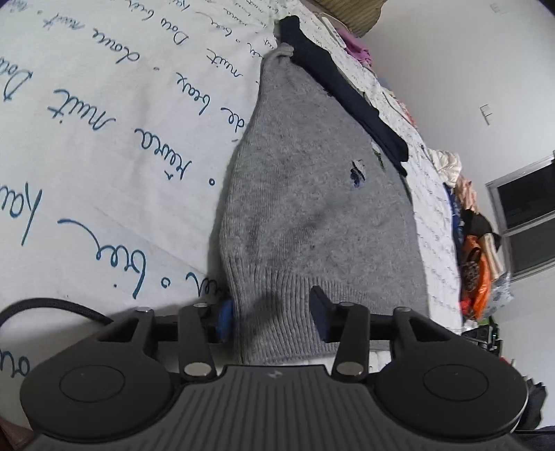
[request] Calculate the distance from the spot at (168,103) to the spot at (144,85). Give it in m. Format: JSON
[reply] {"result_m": 0.023}
[request] What's the distance to the grey knitted sweater near (312,207) from the camera position in m? Format: JSON
[reply] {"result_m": 0.230}
[request] Where in the image can you see a white sheet? Format: JSON
[reply] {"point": [103, 146]}
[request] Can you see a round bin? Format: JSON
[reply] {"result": false}
